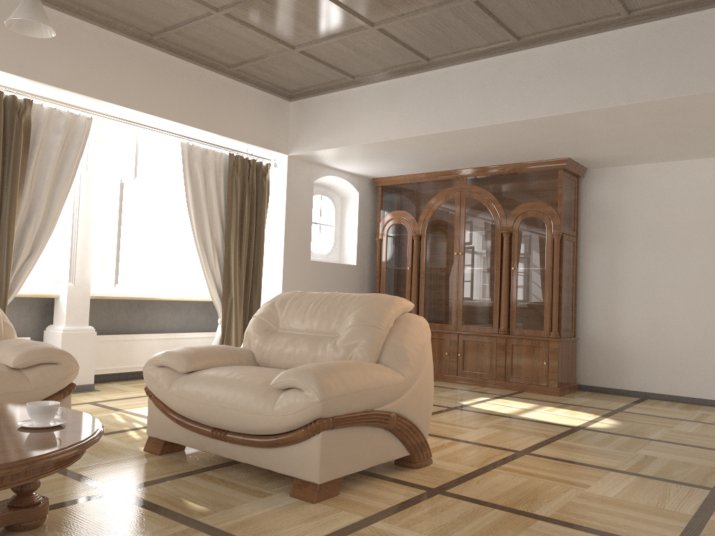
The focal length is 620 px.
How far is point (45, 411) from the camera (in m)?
2.09
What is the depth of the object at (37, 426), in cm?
213.1
